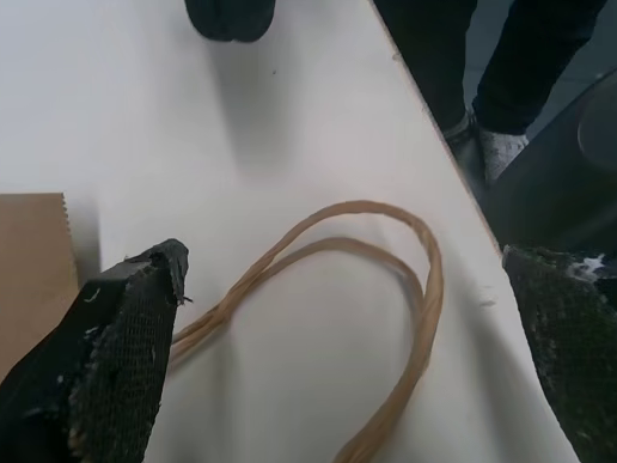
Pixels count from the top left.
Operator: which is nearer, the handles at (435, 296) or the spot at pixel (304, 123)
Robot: The handles at (435, 296).
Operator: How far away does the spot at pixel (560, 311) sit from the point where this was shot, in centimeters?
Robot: 8.2 cm.
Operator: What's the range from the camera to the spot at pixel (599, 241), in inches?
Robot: 11.6 in.
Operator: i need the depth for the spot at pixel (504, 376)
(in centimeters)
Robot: 11.8 cm.
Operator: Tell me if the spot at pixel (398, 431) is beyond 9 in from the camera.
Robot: No.
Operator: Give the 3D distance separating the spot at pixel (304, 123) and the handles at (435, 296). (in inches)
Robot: 3.0 in.
